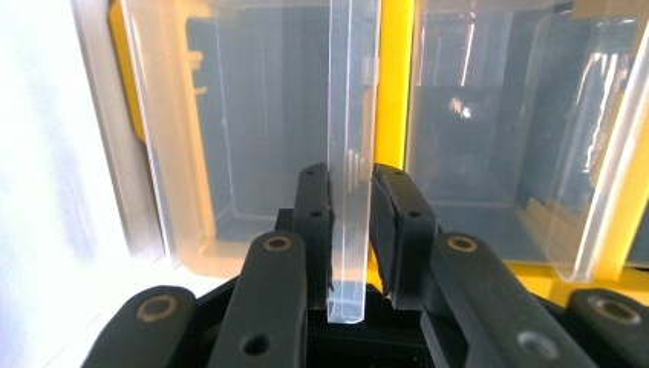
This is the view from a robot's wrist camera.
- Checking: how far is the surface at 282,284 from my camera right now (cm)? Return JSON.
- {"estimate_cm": 6.1}
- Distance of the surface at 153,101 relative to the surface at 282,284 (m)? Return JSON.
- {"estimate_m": 0.110}
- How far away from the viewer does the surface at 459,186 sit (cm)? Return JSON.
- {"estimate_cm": 19.8}
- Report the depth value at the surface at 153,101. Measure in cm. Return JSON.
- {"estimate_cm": 13.5}
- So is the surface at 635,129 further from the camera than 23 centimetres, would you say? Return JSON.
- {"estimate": false}
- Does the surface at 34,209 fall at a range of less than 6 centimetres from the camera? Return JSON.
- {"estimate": false}
